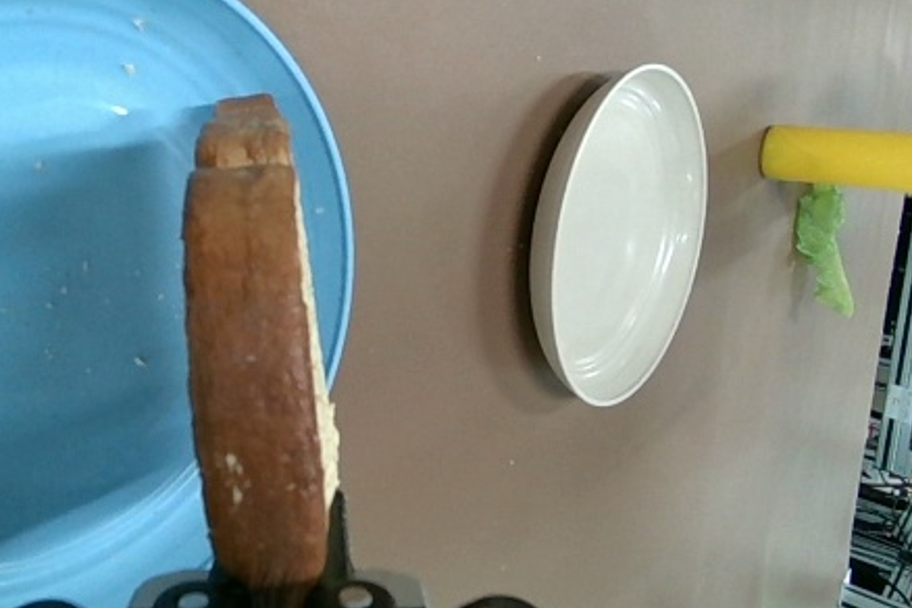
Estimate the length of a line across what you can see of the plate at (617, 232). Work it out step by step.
Physical size: about 19.3 cm
Opposite edges: (595, 402), (639, 68)
Size in pixels = sqrt((639 - 595)^2 + (402 - 68)^2) = 337 px
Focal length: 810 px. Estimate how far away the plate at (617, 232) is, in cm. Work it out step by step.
Distance = focal length * physical size / size in pixels = 810 * 19.3 / 337 = 46.4 cm
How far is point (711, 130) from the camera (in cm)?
59.6
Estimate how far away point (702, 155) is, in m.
0.518
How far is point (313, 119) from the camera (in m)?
0.263
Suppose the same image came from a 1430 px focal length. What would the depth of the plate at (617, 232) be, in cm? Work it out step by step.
Distance = focal length * physical size / size in pixels = 1430 * 19.3 / 337 = 81.9 cm
